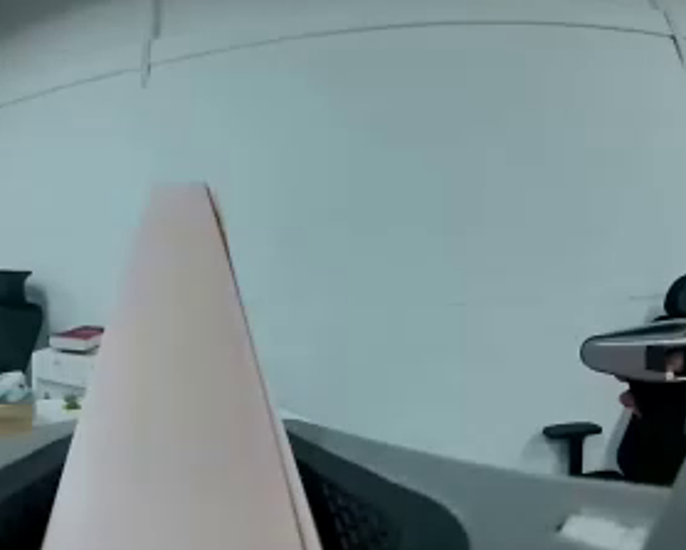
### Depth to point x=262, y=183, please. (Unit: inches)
55.1

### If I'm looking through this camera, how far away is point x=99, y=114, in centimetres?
138.3

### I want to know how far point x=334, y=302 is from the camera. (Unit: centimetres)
140.9

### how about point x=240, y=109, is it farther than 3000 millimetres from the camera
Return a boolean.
False

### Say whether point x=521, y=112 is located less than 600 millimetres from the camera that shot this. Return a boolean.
False

